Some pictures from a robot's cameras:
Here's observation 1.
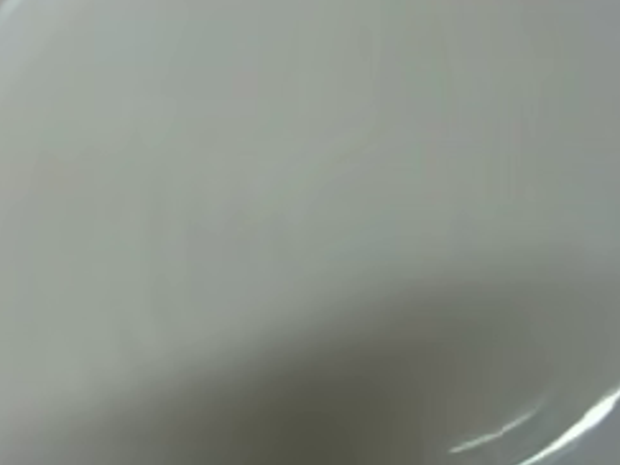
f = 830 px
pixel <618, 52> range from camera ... 0.146 metres
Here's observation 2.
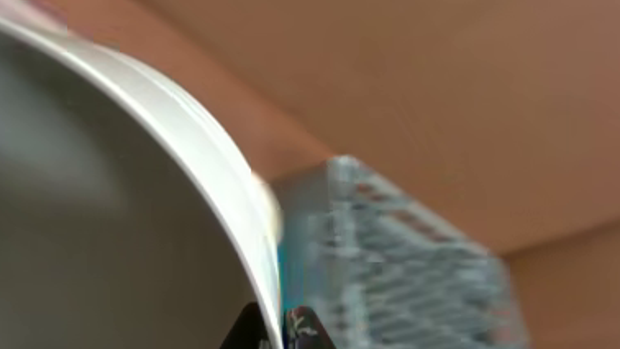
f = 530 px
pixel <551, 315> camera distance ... 1.153 metres
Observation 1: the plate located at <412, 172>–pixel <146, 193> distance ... 0.046 metres
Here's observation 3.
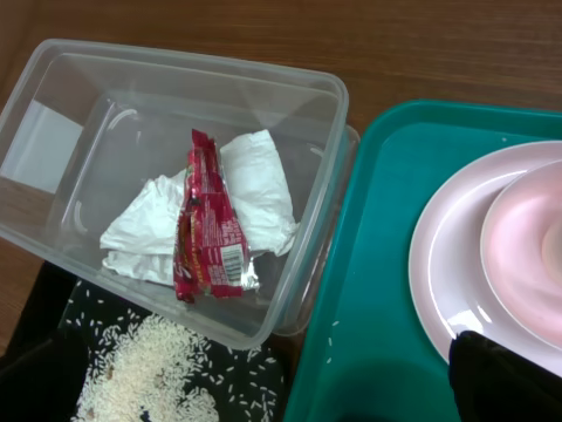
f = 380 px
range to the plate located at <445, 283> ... 0.284 metres
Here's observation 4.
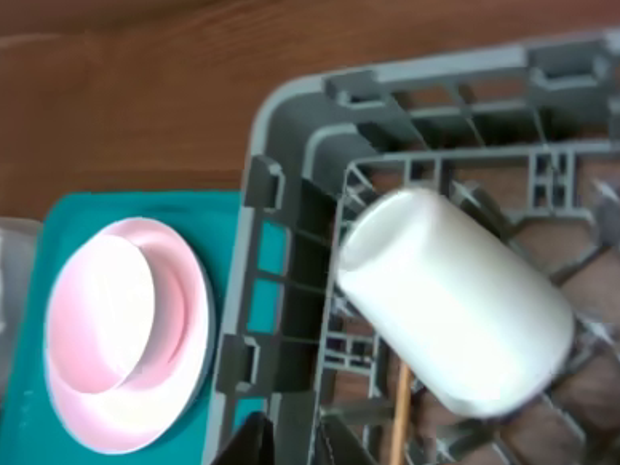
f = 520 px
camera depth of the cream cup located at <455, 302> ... 0.197 metres
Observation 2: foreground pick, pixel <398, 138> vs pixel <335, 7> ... pixel <335, 7>
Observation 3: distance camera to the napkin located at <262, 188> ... 0.330 metres
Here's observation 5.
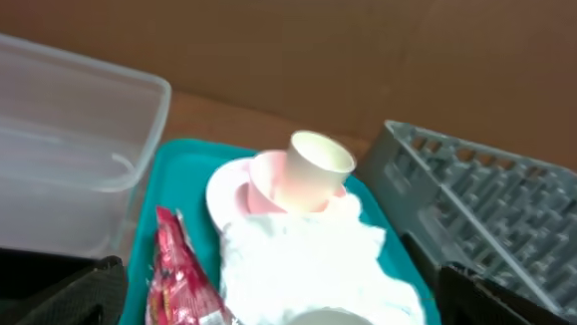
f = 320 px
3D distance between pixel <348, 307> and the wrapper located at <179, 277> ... 0.136 metres
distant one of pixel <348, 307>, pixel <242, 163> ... pixel <242, 163>
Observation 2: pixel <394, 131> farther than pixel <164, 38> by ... 0.193 metres
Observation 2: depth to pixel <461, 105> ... 0.787 metres
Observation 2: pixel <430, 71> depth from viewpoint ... 0.724 metres
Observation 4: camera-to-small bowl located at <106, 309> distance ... 0.431 metres
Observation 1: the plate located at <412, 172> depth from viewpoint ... 0.143 metres
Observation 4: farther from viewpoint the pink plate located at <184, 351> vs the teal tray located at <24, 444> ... the teal tray
